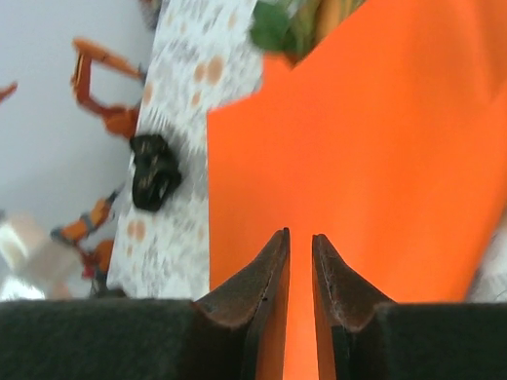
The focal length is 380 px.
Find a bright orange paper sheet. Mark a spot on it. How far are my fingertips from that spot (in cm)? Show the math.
Where the fingertips would meet: at (299, 240), depth: about 14.9 cm
Bright orange paper sheet: at (387, 146), depth: about 26.2 cm
Forward = object depth - fingertip depth = 26.2 - 14.9 = 11.3 cm
Right of the fingertips: about 5.9 cm
Down from the fingertips: about -5.0 cm
Total distance = sqrt(forward^2 + right^2 + down^2) = sqrt(11.3^2 + 5.9^2 + (-5.0)^2) = 13.7 cm
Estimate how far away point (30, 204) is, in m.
0.677
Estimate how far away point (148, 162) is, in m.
0.567
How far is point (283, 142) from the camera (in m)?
0.330
